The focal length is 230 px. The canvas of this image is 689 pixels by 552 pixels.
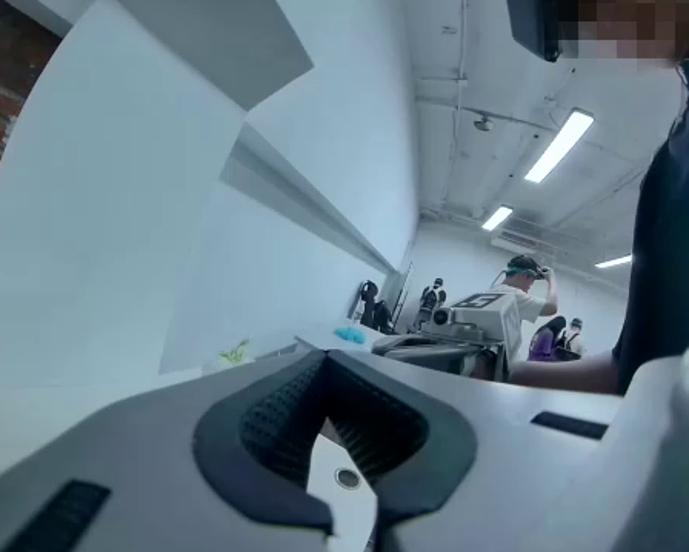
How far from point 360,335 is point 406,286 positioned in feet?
10.81

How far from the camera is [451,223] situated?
4.83 m

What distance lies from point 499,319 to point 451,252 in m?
4.99

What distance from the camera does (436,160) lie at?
294.4 cm

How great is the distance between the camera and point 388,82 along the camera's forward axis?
1.22 metres

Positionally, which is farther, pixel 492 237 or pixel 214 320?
pixel 492 237

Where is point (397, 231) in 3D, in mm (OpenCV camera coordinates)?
(718, -587, 3056)

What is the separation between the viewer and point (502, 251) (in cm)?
455.9

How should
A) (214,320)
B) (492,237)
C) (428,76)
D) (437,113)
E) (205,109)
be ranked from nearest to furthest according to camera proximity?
1. (205,109)
2. (214,320)
3. (428,76)
4. (437,113)
5. (492,237)

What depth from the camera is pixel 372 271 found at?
128.12 inches

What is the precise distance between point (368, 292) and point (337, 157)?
6.424 ft

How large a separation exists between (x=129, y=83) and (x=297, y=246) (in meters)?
1.07

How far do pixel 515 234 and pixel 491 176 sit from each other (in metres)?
1.81

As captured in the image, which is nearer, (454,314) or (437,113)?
(454,314)

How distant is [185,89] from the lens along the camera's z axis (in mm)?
302

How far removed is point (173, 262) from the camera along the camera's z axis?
450mm

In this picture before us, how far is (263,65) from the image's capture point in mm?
351

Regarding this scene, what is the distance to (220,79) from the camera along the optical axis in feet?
1.12

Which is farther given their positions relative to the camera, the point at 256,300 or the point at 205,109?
the point at 256,300

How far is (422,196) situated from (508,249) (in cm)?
229.5

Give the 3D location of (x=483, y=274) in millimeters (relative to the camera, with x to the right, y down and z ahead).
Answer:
(2883, 32, 4529)

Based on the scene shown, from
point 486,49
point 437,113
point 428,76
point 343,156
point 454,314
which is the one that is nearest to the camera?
point 454,314

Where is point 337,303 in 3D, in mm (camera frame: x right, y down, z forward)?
(-65, 269, 2254)
